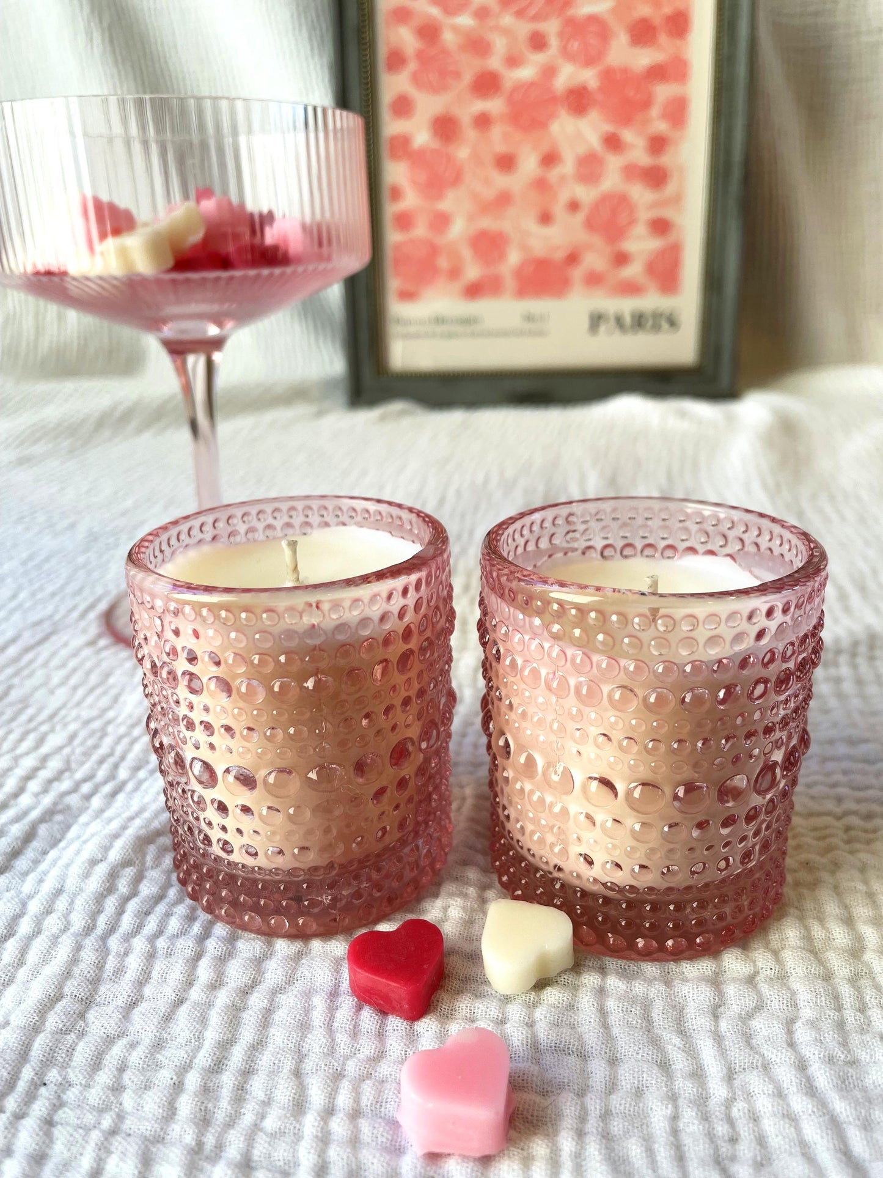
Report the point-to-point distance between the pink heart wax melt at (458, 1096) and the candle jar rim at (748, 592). 116 millimeters
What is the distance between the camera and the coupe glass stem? 573 millimeters
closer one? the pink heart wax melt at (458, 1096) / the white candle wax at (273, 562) the pink heart wax melt
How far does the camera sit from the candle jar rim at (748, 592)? 337 millimeters
